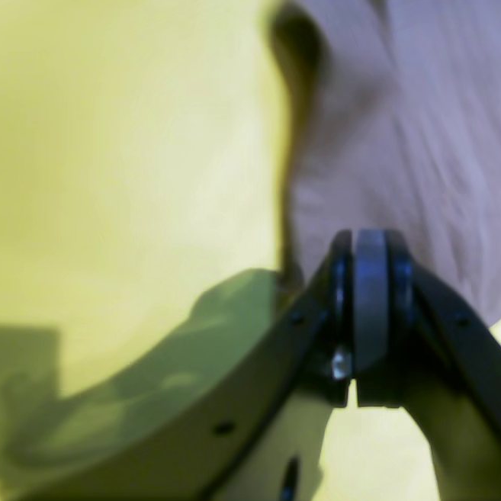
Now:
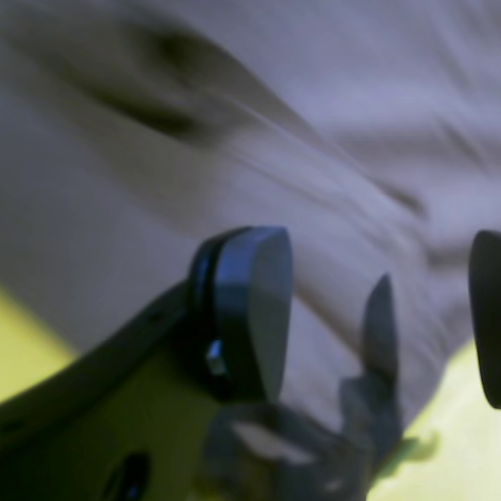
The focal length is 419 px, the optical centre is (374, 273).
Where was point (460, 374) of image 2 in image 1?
hidden
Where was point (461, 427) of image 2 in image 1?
hidden
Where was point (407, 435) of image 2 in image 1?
hidden
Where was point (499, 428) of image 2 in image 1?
out of view
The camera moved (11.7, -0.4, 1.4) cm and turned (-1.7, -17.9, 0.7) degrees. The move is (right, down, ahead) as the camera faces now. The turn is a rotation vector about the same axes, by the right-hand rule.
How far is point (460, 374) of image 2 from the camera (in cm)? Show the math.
Same point in image 1: hidden, so can't triangulate
Estimated depth: about 23.7 cm
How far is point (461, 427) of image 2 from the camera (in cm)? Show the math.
Same point in image 1: hidden, so can't triangulate
Estimated depth: about 24.0 cm
